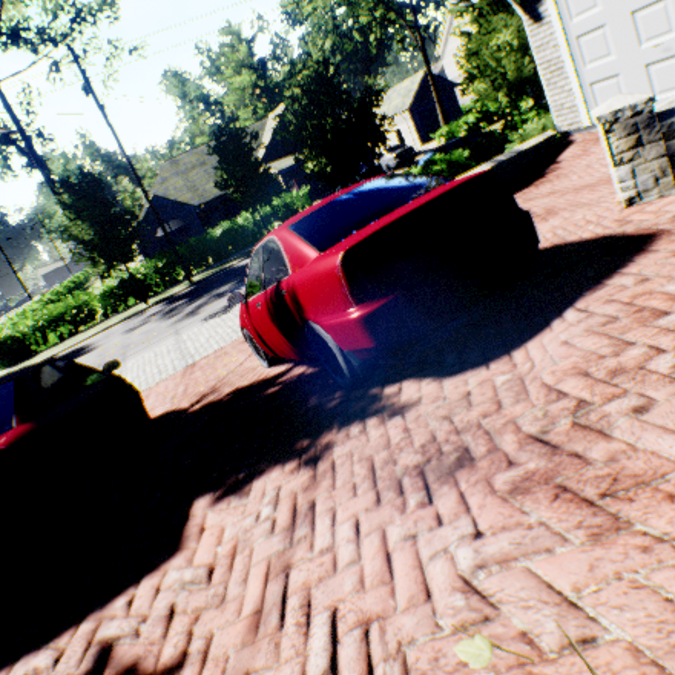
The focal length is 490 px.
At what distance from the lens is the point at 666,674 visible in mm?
1513

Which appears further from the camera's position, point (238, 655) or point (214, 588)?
point (214, 588)

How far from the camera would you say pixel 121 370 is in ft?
45.8

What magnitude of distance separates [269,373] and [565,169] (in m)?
7.12

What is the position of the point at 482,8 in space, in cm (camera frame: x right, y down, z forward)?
(526, -1206, 1697)

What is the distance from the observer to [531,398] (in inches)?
109

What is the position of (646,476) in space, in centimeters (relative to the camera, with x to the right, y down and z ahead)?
(118, 52, 207)

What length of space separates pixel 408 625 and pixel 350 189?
3.65m

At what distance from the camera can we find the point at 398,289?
3506mm

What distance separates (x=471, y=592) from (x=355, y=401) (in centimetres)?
215

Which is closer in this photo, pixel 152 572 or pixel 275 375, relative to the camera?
pixel 152 572

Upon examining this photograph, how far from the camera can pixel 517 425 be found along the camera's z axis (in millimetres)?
2625

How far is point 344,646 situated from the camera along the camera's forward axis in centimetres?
201

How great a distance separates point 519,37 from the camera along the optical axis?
16.6 m

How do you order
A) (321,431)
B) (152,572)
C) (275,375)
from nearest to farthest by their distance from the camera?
(152,572) → (321,431) → (275,375)

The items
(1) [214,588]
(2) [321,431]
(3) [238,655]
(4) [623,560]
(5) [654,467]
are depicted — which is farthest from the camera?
(2) [321,431]

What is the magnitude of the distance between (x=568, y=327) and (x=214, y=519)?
105 inches

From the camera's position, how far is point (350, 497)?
2854 mm

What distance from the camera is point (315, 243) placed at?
3.97 metres

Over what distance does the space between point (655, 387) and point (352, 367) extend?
2.08m

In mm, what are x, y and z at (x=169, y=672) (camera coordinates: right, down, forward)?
(-778, 1501, 2389)

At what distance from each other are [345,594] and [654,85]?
10186 mm
